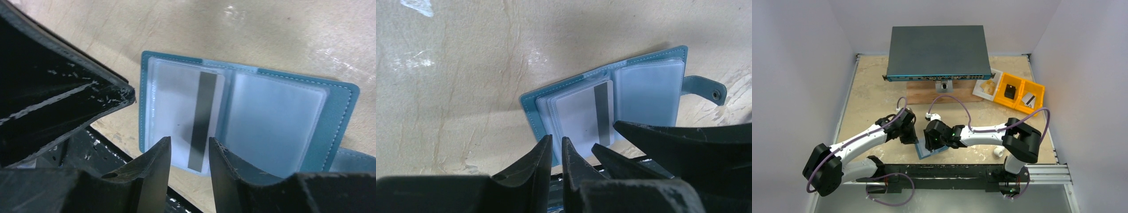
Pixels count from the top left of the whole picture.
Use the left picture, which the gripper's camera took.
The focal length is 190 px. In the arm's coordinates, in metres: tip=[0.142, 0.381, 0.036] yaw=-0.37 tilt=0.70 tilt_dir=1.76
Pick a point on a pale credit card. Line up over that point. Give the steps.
Pale credit card: at (177, 111)
Spot straight below the gripper: (196, 136)
Offset right in the image ≈ -0.017 m
Offset up in the image ≈ 0.020 m
Image right, in the arm's axes = (cos(yaw), sin(yaw)) = (cos(-0.37), sin(-0.37)) = (0.932, -0.362)
Image up, in the arm's axes = (-sin(yaw), cos(yaw)) = (0.362, 0.932)
Move = offset right × image right + offset up × image up = -0.017 × (0.932, -0.362) + 0.020 × (0.362, 0.932) = (-0.009, 0.025) m
Goal = tip + move = (0.142, 0.381) + (-0.009, 0.025) = (0.133, 0.406) m
Distance to move = √((-0.009)² + 0.025²) = 0.027 m
Already lined up (within 0.02 m)? 0.027 ≥ 0.02, so no
